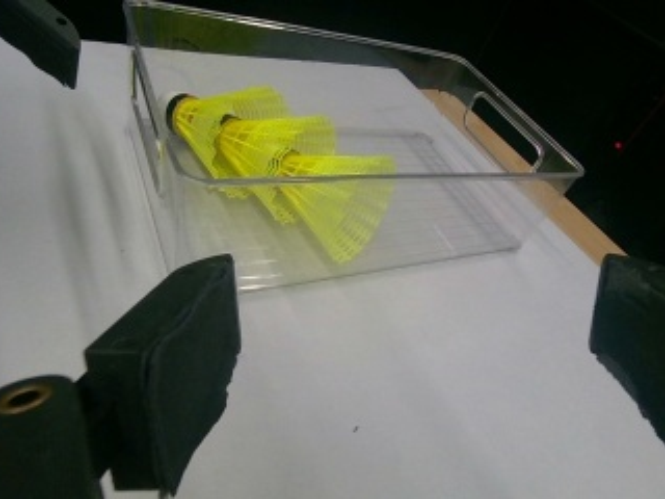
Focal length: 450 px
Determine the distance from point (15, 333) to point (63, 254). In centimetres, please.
approx. 4.5 centimeters
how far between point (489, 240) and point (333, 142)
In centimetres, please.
approx. 12.9 centimeters
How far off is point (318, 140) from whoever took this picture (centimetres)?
approx. 25.6 centimeters
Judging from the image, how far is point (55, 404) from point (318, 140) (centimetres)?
approx. 21.4 centimeters
